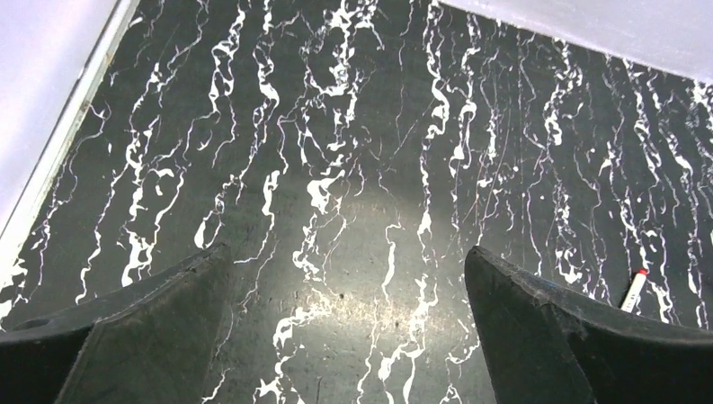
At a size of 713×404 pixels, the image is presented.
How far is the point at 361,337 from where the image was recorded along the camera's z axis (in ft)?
1.262

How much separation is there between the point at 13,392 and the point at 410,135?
458 mm

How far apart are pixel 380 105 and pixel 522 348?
0.422 m

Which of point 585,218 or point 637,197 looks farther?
point 637,197

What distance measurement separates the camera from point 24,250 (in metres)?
0.346

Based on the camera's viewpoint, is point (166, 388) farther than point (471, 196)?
No

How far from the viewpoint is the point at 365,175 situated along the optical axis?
0.450 meters

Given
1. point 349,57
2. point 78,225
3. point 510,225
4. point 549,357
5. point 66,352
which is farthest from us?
point 349,57

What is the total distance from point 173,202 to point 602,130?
0.579m

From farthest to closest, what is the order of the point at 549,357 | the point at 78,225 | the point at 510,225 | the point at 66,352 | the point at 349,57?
the point at 349,57, the point at 510,225, the point at 78,225, the point at 549,357, the point at 66,352

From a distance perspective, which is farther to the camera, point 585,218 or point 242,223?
point 585,218

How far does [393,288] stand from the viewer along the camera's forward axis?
0.410m

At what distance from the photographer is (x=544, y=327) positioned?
0.088 metres

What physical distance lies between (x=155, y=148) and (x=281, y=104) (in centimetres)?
14.6

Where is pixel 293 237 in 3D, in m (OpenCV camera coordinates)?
(-0.066, 0.038, 0.405)

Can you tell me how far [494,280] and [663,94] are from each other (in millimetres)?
701

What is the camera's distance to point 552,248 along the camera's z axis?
18.54 inches

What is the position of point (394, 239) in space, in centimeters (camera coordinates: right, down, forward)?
(4.1, 4.2, 42.9)

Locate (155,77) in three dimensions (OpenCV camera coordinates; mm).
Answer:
(-227, -140, 436)

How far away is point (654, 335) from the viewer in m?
0.066

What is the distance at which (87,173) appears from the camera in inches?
15.05

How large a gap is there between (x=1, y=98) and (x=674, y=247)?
2.572 feet

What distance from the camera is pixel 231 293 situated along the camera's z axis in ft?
1.220
